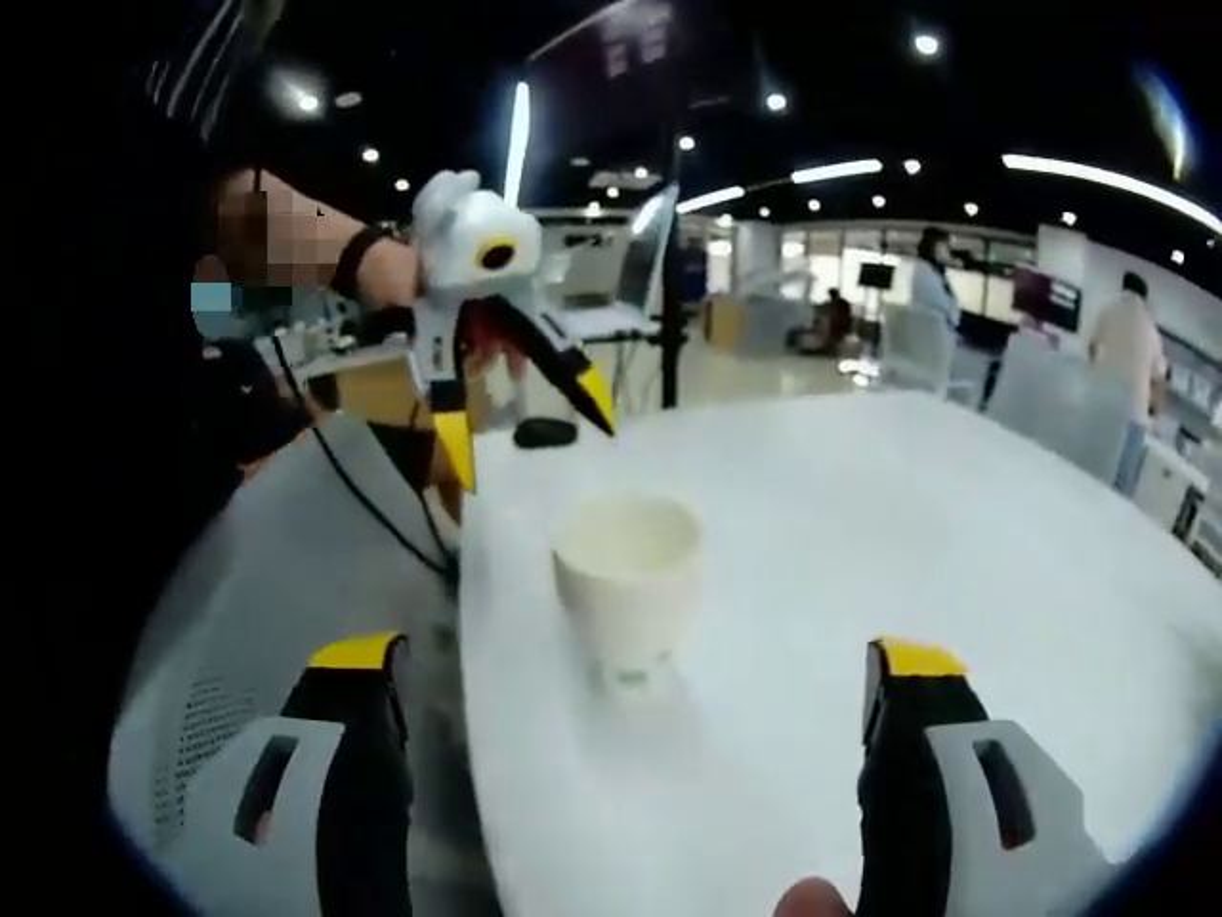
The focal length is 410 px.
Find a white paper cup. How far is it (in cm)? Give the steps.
Location: (625, 553)
Endpoints: (560, 595), (695, 595)
Apparent size = 695 - 560 = 135 px
Real size: about 6.3 cm
Distance = focal length * real size / apparent size = 410 * 6.3 / 135 = 19.1 cm
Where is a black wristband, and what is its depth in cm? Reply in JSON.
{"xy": [354, 253], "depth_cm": 22.4}
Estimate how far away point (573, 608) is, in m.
0.18
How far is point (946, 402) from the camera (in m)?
0.89
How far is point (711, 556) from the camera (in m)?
0.35
